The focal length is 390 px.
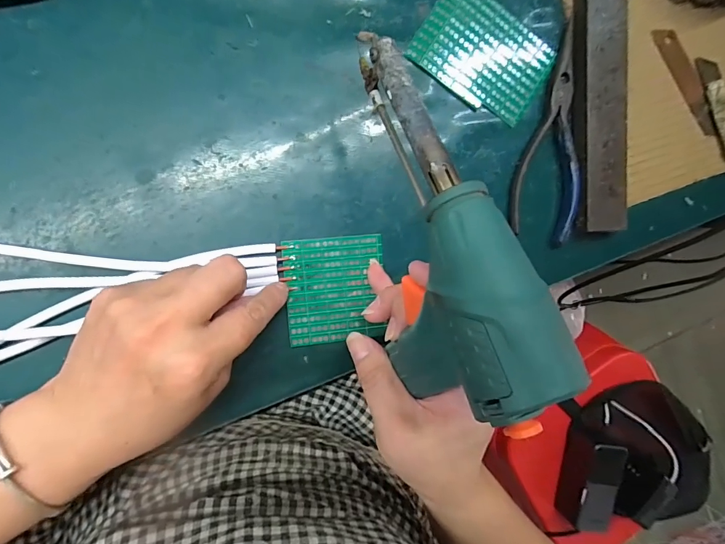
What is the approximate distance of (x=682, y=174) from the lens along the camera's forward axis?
317mm

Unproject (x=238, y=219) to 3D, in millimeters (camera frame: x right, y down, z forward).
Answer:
(-82, -34, 247)

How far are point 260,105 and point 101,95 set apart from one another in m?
0.097

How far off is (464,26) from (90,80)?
9.77 inches

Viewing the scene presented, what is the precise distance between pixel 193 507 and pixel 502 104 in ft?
1.126

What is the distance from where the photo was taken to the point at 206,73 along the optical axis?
0.243 m

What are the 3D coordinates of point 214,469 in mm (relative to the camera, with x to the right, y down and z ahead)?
(-116, 153, 293)

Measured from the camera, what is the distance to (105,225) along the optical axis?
9.14 inches

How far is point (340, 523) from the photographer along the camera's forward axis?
238mm

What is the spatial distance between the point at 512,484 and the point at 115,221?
676mm

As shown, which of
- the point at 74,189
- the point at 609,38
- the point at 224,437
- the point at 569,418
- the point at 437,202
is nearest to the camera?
the point at 437,202

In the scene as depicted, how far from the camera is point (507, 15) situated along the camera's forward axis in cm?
28.3

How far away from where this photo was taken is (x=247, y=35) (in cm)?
24.8

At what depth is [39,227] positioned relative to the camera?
22.4 centimetres

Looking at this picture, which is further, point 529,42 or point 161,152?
point 529,42

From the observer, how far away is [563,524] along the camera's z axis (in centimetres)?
61.1

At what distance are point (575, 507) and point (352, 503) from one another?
46.6cm

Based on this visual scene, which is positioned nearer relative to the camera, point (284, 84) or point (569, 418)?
point (284, 84)

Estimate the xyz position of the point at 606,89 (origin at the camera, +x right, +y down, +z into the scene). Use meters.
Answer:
(0.166, -0.126, 0.280)

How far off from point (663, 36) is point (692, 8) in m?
0.034

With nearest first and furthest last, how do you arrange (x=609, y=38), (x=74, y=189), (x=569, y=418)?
(x=74, y=189) < (x=609, y=38) < (x=569, y=418)

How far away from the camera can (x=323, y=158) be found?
258mm

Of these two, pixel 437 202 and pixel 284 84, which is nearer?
pixel 437 202
